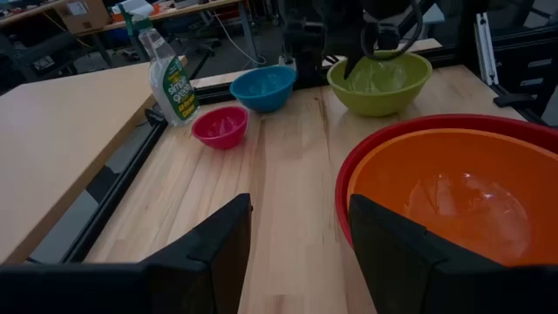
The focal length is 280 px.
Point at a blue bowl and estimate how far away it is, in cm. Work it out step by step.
Pixel: (260, 97)
Edges: (230, 89), (291, 89)
Size in pixels = 291 - 230 = 61 px
Real size: about 14.2 cm
Distance = focal length * real size / size in pixels = 280 * 14.2 / 61 = 65.2 cm
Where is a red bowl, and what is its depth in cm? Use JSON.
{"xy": [220, 126], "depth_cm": 60.4}
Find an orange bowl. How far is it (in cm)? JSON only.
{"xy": [466, 180], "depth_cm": 33.8}
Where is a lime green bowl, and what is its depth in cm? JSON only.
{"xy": [399, 75], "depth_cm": 58.7}
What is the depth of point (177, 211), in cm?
47.8
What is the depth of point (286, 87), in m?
0.609
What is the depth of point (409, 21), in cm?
61.1
